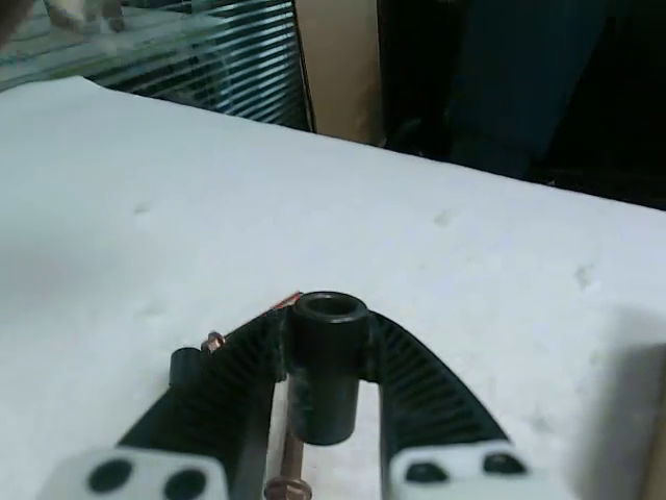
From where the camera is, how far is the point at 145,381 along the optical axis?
24.0 centimetres

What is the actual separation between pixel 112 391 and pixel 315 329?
0.543 ft

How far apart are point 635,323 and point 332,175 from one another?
0.750 ft

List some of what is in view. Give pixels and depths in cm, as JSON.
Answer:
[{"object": "black sleeve", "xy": [325, 374], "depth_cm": 12.1}]

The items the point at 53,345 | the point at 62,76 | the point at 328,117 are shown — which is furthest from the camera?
the point at 328,117

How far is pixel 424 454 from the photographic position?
0.261ft

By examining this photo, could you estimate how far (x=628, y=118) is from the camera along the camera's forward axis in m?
0.394

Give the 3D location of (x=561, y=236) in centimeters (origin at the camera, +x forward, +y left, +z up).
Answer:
(31.8, -15.7, 0.4)

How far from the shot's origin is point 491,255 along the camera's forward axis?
0.304 meters

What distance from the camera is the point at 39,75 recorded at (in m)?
0.518

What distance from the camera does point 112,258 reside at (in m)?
0.310

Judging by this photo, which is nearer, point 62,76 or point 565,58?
point 565,58

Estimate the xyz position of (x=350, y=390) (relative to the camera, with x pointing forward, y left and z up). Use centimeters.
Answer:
(12.6, -0.6, -3.9)

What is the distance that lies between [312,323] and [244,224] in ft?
0.744

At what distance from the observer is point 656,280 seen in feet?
0.940

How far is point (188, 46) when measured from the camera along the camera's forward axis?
679mm

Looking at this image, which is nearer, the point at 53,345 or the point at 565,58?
the point at 53,345

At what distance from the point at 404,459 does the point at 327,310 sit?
0.183 ft
